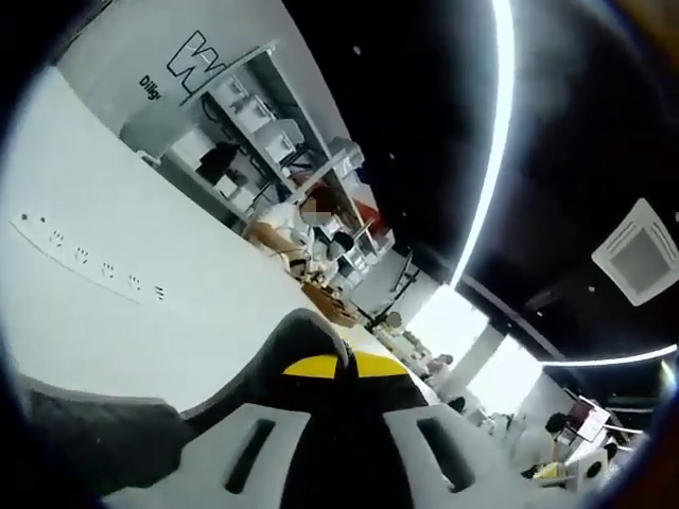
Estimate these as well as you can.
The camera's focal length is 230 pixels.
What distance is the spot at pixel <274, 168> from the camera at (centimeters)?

about 194.9 cm

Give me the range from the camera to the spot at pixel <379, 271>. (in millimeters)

about 5920 mm

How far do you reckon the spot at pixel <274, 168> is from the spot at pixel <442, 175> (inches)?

about 91.0 in

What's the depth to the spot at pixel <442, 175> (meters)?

about 2.873 m

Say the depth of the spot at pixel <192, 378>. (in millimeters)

about 165 mm

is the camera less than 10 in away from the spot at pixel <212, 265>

no

